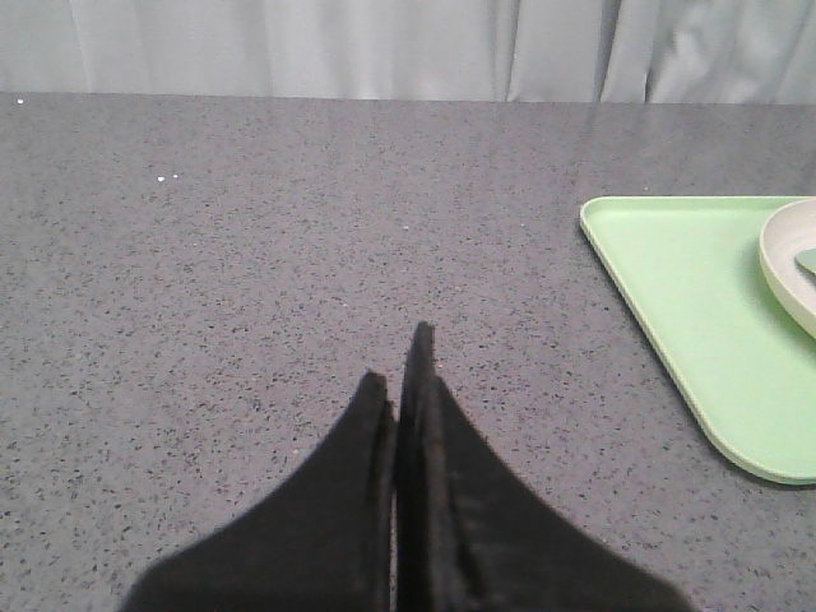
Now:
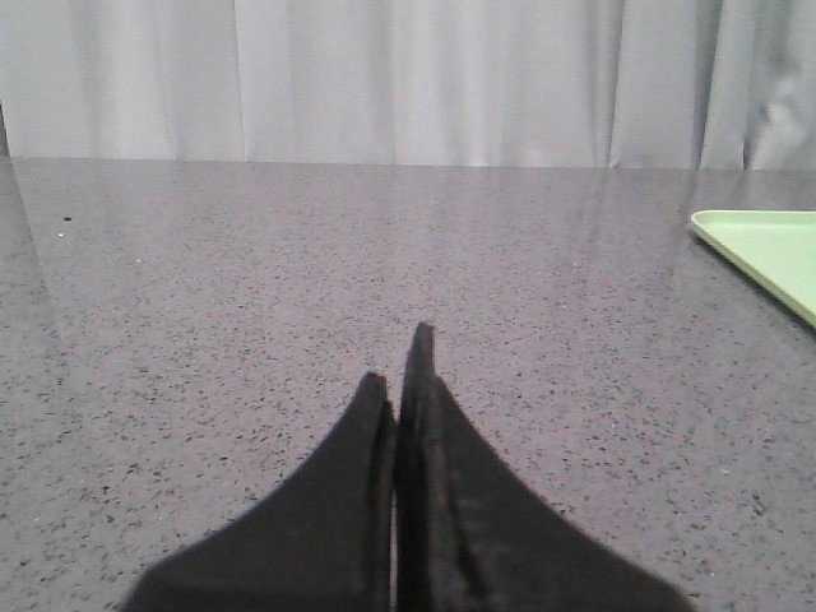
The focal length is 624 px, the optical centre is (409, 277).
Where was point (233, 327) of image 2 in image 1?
[63, 432]
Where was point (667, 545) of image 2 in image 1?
out of view
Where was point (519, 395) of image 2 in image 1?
hidden
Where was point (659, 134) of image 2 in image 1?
[562, 65]
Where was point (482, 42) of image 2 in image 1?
out of view
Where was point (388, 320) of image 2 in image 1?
[246, 405]
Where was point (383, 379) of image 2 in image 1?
on the gripper
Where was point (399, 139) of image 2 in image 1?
[275, 68]
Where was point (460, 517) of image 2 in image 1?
on the gripper
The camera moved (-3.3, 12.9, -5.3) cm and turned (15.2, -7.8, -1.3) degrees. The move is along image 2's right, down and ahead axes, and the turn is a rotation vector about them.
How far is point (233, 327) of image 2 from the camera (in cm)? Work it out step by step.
Match in image 1: (63, 432)
Lens distortion: small
With the camera's turn undone = (63, 432) rotated by (-15.2, 7.8, 1.3) degrees = (133, 600)
Disparity in y = 600 - 327 = 273 px
Pixels from centre = 600 - 277 = 323 px
Depth = (focal length · move down - pixels from centre · move ahead) / disparity = (624 · 12.9 - 323 · (-5.3)) / 273 = (8049.6 - (-1711.9)) / 273 = 9761.5 / 273 = 35.8 cm
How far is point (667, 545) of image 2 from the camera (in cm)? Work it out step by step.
Match in image 1: out of view, so can't triangulate
Depth by eye ≈ 21.2 cm
